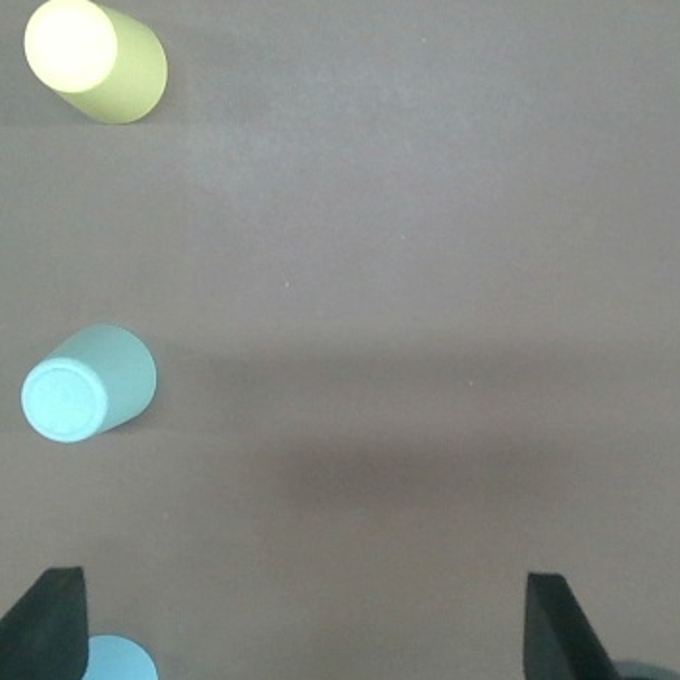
- Give an estimate of the overall length of the blue cup at column 95, row 382. (in meters) Digits only.
= 0.098
- How wide is the blue cup at column 95, row 382 from the gripper's point of view (meters)? Digits only.
= 0.068
